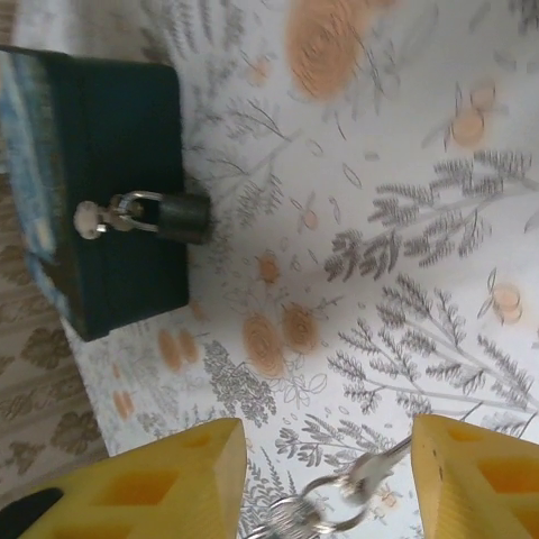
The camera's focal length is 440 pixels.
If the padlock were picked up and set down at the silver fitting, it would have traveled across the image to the left.
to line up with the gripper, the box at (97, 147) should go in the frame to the right.
